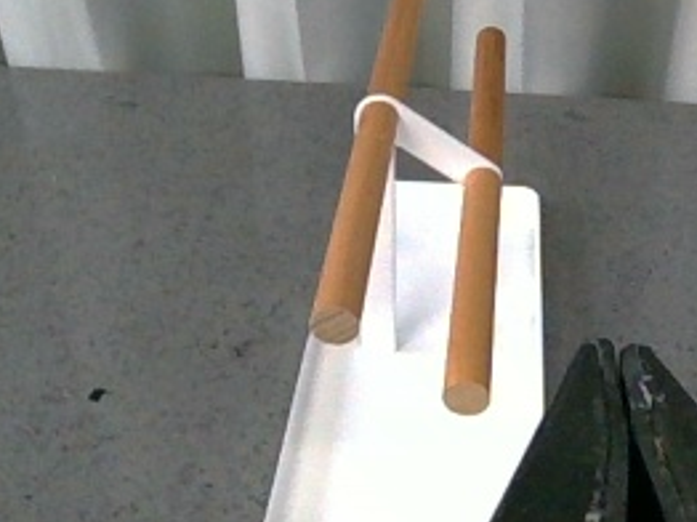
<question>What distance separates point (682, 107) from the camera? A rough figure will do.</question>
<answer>Around 677 millimeters.</answer>
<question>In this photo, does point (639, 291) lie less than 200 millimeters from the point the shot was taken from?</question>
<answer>Nope.</answer>
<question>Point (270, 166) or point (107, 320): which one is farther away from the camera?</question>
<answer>Point (270, 166).</answer>
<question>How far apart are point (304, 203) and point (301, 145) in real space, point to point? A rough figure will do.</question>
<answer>Around 62 millimeters.</answer>
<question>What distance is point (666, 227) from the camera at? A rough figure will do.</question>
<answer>Around 574 millimeters.</answer>
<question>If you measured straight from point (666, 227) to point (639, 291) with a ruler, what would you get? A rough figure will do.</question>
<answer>Around 59 millimeters.</answer>
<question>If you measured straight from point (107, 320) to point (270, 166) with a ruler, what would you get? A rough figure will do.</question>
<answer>Around 149 millimeters.</answer>
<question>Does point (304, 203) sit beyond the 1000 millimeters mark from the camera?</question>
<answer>Nope.</answer>
